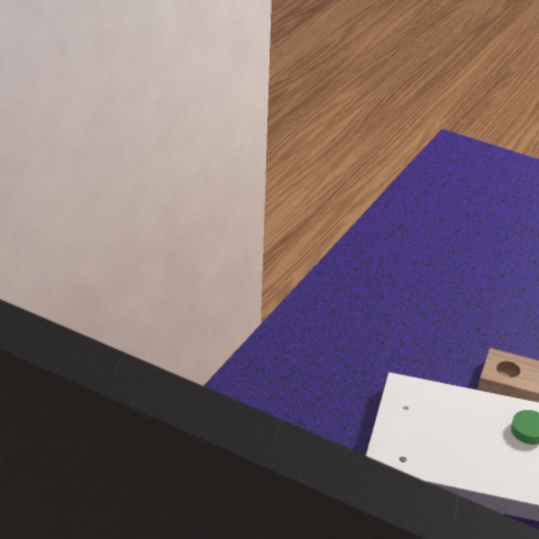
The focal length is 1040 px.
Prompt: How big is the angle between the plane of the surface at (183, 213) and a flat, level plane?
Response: 90 deg

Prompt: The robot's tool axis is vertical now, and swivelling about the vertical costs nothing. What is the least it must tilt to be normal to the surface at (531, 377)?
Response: 0 deg

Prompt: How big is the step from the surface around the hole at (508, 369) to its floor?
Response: 0.008 metres

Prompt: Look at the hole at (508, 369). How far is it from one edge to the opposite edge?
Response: 0.022 metres

